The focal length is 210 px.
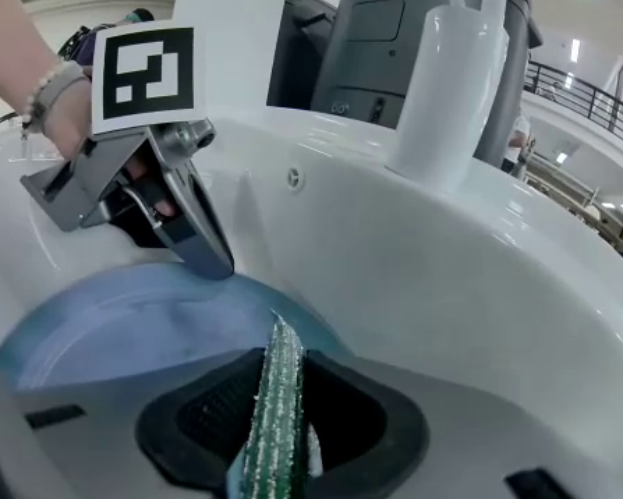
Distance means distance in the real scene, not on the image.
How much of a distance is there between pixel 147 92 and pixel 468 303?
0.20 m

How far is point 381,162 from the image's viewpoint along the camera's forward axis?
151 millimetres

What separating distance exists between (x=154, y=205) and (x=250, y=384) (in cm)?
12.4

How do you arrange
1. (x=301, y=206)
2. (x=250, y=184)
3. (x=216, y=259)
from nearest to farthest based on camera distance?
(x=216, y=259) → (x=301, y=206) → (x=250, y=184)

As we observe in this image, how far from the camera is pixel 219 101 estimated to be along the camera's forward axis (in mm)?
383

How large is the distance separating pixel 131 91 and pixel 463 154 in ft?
0.63

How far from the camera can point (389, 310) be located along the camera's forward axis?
0.13m

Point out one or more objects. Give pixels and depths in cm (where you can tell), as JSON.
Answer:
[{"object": "scrubber", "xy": [271, 436], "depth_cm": 6.5}, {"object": "plate", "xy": [106, 321]}]

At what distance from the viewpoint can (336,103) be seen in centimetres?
51.6

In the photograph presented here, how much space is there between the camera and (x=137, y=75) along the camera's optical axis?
6.6cm

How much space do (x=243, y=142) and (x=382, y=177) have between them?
216mm

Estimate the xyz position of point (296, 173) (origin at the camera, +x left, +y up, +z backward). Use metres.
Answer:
(0.014, 0.072, -0.190)

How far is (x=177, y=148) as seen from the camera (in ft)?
0.36

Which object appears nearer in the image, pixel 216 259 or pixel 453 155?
pixel 453 155

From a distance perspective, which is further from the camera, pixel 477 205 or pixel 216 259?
pixel 216 259

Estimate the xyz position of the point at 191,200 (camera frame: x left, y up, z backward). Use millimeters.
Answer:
(79, 33, -124)

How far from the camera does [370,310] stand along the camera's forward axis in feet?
0.47

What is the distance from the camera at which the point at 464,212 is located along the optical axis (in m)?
0.10
